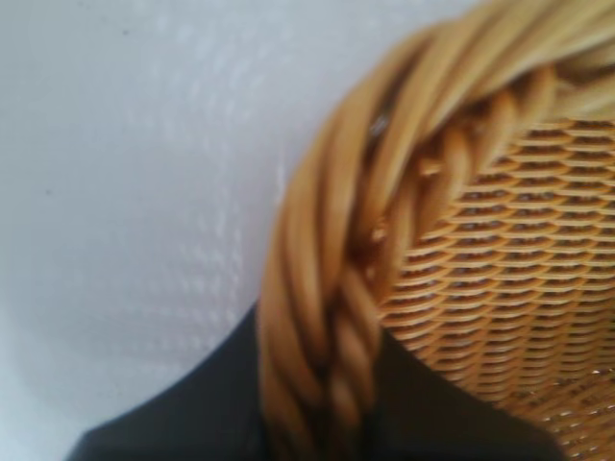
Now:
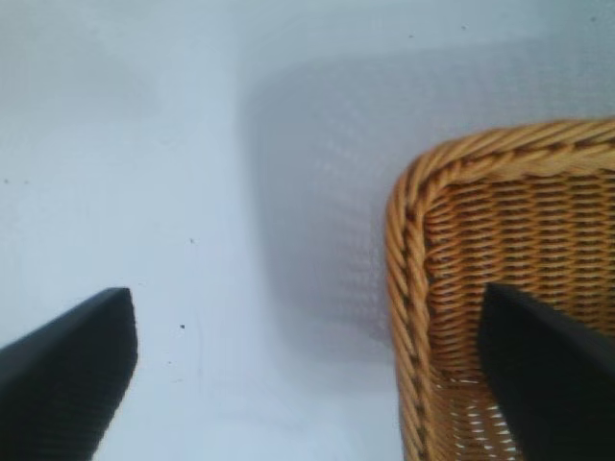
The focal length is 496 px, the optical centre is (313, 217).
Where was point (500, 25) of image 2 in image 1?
out of view
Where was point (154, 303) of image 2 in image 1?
out of view
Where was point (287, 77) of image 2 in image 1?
out of view
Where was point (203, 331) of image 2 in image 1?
out of view
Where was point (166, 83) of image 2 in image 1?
out of view
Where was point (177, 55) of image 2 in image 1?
out of view
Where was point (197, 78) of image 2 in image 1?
out of view
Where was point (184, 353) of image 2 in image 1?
out of view
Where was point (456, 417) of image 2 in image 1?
out of view
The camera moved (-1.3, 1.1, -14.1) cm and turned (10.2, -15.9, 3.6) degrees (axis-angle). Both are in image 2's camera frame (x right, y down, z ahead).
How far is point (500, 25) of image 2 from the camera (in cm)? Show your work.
Match in image 1: out of view, so can't triangulate
Estimated depth ≈ 27.0 cm
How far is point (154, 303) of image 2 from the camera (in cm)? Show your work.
Match in image 1: out of view, so can't triangulate
Estimated depth ≈ 28.5 cm
